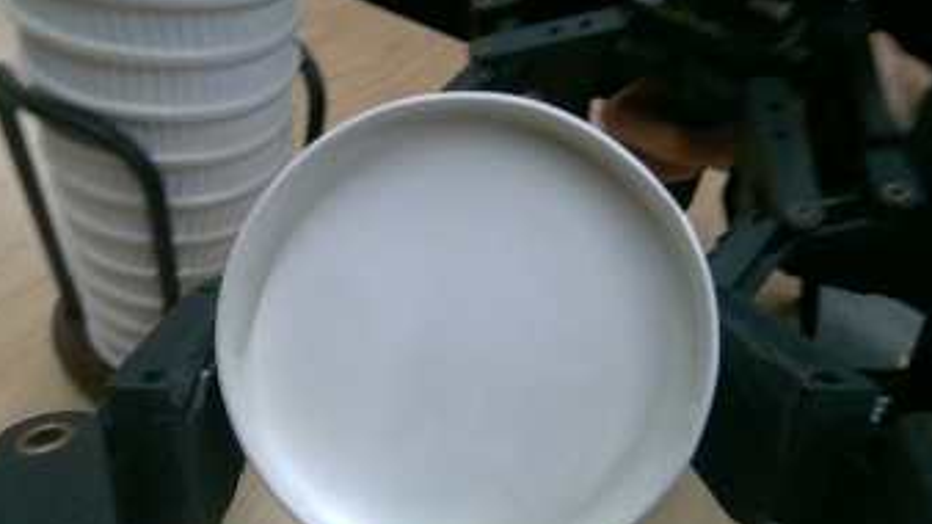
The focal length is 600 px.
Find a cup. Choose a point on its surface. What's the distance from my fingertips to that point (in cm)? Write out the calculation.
Where the fingertips would meet: pixel (446, 309), depth ≈ 11.2 cm
Cup: pixel (470, 340), depth ≈ 7.3 cm
Forward = object depth - fingertip depth = 7.3 - 11.2 = -3.9 cm
Right of the fingertips ≈ -0.1 cm
Down from the fingertips ≈ 0.1 cm
Total distance = √(forward² + right² + down²) = √((-3.9)² + (-0.1)² + 0.1²) = 3.9 cm
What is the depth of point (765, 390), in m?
0.070
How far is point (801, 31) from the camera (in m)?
0.161
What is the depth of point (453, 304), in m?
0.073
